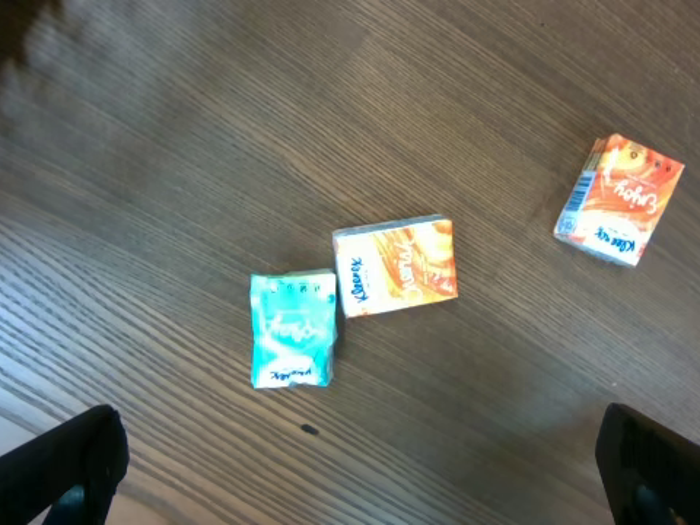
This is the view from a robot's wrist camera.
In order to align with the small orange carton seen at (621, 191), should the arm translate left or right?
For the small orange carton seen at (621, 191), it's right.
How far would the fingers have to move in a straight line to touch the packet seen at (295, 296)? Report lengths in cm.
approx 18.5 centimetres
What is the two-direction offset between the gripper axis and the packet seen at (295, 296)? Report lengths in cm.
Aligning the claw with the packet seen at (295, 296) in the tool frame takes 3.9 centimetres to the left and 6.6 centimetres down.
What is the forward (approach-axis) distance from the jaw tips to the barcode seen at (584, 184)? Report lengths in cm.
About 23.2 centimetres along the axis.
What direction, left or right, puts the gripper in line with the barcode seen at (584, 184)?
Right!
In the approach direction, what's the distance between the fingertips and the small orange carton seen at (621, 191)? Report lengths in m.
0.218 metres.
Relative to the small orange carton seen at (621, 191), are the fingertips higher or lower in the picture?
The fingertips are lower in the picture.
